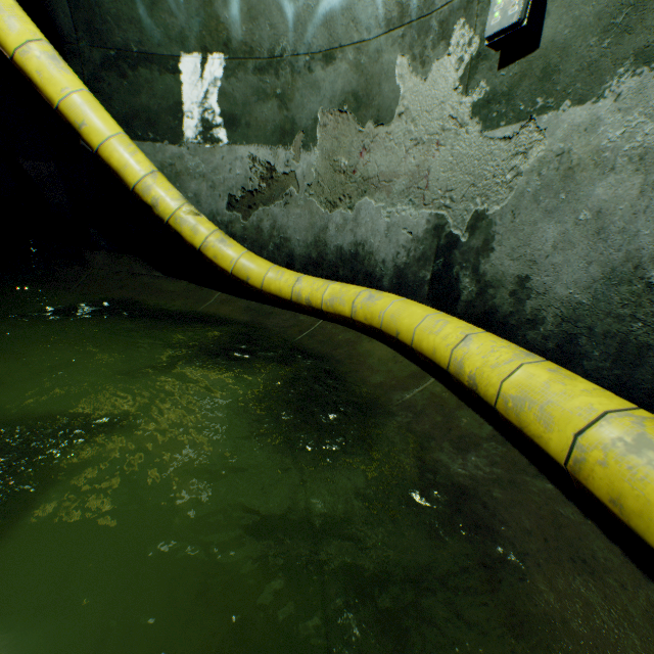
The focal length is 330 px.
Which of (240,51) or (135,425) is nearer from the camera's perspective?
(135,425)

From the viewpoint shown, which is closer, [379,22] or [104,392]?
[104,392]

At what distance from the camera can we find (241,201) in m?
4.46

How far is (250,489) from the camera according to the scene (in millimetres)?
1792

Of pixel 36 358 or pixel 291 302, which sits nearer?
pixel 36 358

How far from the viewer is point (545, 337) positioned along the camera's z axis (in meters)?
2.05

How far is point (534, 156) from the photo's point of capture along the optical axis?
2.13 m

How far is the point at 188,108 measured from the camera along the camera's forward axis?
426 cm

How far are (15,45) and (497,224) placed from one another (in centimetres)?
473

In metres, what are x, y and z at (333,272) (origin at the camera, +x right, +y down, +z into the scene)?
(0.08, -0.68, 4.06)

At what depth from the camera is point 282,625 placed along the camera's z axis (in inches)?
47.3

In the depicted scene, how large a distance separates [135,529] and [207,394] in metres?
1.26

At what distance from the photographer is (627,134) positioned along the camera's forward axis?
1640mm

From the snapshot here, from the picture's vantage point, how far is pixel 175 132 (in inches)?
172

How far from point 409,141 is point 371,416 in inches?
102

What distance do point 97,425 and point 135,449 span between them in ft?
1.30

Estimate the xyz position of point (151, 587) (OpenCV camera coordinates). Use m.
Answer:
(-0.68, 1.01, 1.27)

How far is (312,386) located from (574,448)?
180 cm

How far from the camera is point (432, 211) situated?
2971 mm

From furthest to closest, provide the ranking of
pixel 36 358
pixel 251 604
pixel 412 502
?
pixel 36 358
pixel 412 502
pixel 251 604

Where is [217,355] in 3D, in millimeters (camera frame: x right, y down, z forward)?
(-1069, 273, 3182)

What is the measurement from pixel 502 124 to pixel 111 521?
337cm

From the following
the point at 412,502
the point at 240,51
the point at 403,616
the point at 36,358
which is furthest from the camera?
the point at 240,51
